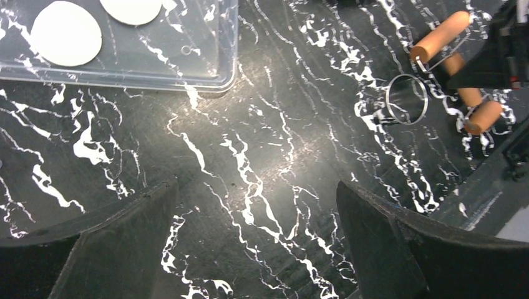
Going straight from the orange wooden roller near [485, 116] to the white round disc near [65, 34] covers 58.5 cm.
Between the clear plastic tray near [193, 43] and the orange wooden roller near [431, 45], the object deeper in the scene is the orange wooden roller.
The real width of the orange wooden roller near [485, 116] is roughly 3.3 cm.
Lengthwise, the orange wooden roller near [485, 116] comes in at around 6.4 cm.
